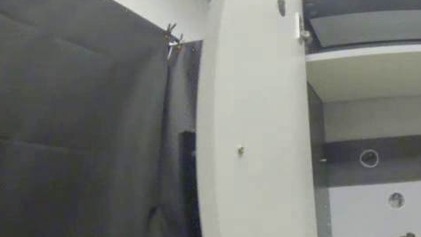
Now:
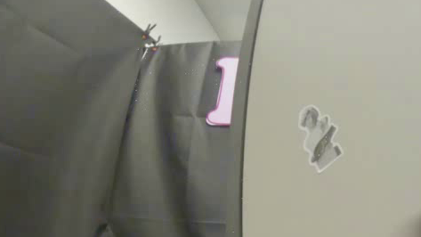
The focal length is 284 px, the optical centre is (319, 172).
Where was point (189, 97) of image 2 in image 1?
hidden
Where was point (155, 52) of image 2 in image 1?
[180, 49]
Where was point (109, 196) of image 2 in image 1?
[156, 183]
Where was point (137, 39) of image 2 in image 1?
[161, 39]
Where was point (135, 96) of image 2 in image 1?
[169, 92]
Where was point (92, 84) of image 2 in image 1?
[127, 84]
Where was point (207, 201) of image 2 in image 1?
hidden
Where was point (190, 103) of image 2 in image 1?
hidden
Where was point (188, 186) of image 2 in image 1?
hidden
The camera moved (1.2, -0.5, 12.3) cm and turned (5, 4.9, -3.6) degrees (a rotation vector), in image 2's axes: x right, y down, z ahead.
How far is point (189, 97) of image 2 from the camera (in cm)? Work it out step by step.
Match in image 1: hidden, so can't triangulate
Depth by eye ~ 99.0 cm
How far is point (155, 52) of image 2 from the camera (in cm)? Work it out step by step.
Match in image 1: (180, 49)
Lens distortion: too large to triangulate
Depth by eye ~ 107.5 cm
